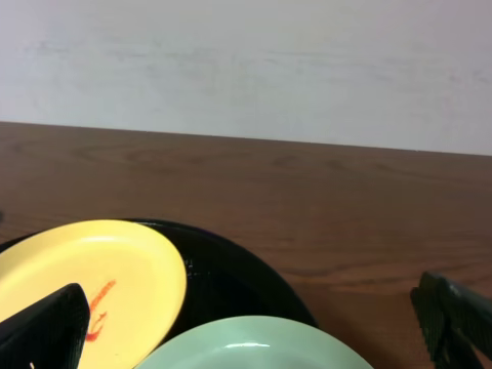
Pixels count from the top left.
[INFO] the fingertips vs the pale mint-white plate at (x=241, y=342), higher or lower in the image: higher
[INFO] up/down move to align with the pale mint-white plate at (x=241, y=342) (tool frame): 0.13 metres down
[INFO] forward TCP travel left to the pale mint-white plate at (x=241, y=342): 0.10 metres
